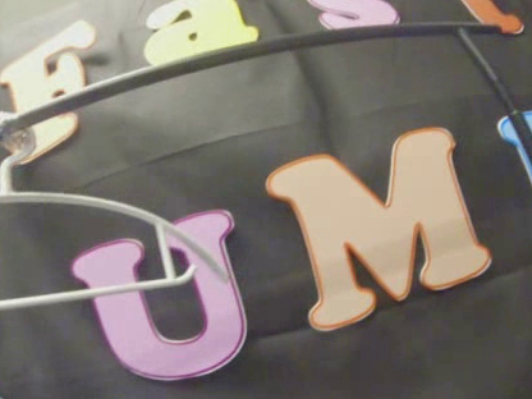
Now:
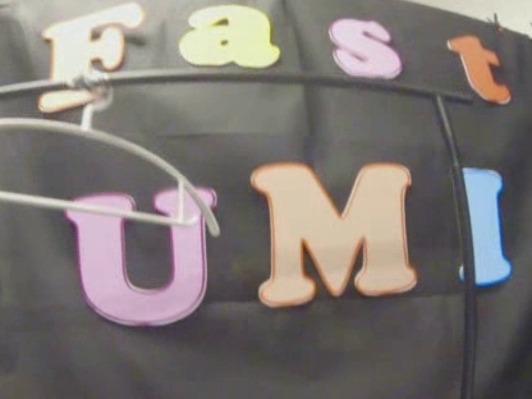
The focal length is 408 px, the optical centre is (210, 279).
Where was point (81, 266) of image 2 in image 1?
[103, 327]
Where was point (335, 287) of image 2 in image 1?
[398, 290]
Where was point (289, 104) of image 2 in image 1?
[287, 86]
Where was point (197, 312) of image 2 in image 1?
[244, 353]
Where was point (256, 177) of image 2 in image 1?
[272, 182]
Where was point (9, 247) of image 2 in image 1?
[24, 318]
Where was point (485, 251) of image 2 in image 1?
out of view
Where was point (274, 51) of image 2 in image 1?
[251, 32]
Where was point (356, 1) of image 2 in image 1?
out of view
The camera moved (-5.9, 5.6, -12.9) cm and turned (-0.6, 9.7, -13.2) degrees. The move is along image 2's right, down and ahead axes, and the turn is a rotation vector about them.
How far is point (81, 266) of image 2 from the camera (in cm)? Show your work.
Match in image 1: (103, 327)
Lens distortion: too large to triangulate
Depth ≈ 80.6 cm
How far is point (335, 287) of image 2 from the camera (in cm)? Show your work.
Match in image 1: (398, 290)
Lens distortion: too large to triangulate
Depth ≈ 80.6 cm
